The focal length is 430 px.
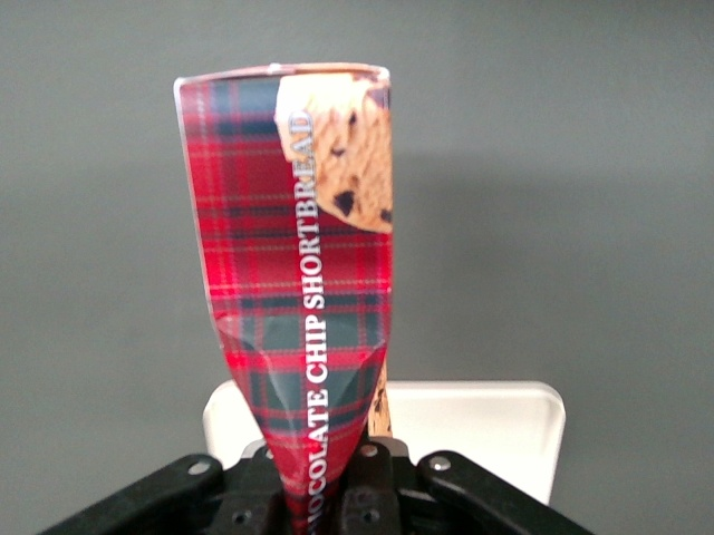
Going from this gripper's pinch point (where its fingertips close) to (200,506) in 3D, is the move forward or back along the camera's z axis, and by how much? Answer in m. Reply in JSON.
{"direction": "back", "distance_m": 0.059}

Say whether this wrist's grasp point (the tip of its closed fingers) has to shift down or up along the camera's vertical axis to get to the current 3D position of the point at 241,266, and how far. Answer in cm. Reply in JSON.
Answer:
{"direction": "up", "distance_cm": 5.4}

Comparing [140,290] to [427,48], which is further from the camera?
[140,290]

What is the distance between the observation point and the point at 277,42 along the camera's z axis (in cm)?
34.9

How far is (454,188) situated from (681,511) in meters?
0.470

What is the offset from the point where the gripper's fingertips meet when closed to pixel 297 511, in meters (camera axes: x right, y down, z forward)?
(-0.002, 0.002, -0.065)

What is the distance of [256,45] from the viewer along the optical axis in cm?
35.0

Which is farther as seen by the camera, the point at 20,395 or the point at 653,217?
the point at 20,395

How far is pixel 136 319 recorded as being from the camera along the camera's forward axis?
1.404ft

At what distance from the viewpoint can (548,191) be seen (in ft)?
1.258

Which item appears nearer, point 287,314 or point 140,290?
point 287,314

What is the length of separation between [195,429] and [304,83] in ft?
1.558

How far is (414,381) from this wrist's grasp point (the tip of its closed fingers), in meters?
0.296

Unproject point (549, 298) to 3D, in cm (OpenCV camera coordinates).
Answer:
(18.2, 2.4, 41.5)

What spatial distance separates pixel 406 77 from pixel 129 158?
24.9 centimetres

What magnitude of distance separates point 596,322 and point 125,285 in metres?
0.460

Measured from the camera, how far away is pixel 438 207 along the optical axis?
1.274ft

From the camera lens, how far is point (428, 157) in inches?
14.76

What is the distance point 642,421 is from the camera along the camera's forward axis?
460 mm

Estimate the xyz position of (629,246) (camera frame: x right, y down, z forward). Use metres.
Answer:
(0.250, -0.025, 0.399)

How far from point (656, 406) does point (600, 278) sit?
0.547 feet

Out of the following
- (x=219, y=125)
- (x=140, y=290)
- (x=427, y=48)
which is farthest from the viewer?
(x=140, y=290)

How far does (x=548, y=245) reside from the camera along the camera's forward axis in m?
0.398

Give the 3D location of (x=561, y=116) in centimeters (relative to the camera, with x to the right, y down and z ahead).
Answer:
(17.0, -13.3, 36.4)

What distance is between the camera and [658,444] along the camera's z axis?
470mm

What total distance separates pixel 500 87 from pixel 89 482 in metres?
0.592

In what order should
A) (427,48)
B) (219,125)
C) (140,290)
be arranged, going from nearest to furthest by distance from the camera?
(219,125) < (427,48) < (140,290)
